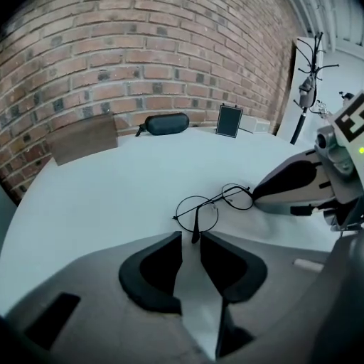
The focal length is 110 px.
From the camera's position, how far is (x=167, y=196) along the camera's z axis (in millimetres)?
162

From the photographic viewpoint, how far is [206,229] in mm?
123

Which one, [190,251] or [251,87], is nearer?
[190,251]

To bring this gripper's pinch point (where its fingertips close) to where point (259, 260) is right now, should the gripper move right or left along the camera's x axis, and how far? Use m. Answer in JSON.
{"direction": "right", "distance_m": 0.025}

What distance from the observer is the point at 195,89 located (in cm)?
38.6

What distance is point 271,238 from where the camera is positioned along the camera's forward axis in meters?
0.105

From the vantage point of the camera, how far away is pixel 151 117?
32.6 cm

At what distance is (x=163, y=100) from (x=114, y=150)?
27.9 cm

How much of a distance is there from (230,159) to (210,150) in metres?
0.064

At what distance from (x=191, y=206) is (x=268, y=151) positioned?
38.0 cm

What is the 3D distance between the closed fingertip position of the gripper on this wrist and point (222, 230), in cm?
3.4

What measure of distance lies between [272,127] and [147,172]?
1437mm

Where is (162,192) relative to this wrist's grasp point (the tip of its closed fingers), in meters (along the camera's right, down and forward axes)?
(-0.048, -0.034, 0.056)

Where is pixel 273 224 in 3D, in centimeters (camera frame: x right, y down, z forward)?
(13.1, 6.4, 11.9)

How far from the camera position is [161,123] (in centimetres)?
33.6

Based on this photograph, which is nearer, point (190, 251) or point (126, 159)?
point (190, 251)

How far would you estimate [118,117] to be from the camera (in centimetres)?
33.3

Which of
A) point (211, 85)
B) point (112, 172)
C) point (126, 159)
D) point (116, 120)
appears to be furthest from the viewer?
point (211, 85)

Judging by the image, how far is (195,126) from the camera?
0.508 meters

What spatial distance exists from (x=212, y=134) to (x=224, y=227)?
1.250 feet

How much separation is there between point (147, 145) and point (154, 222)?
235 millimetres

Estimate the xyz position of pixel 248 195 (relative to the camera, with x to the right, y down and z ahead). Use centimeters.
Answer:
(11.3, 2.3, 16.4)

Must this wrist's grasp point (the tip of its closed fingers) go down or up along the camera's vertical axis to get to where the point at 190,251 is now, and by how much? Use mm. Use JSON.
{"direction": "down", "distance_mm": 24}

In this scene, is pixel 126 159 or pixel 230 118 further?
pixel 230 118

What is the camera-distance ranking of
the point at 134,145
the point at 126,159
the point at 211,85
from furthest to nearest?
1. the point at 211,85
2. the point at 134,145
3. the point at 126,159

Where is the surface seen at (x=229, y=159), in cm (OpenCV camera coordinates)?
(12.0, -5.9, 25.5)

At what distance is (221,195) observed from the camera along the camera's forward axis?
0.535 feet
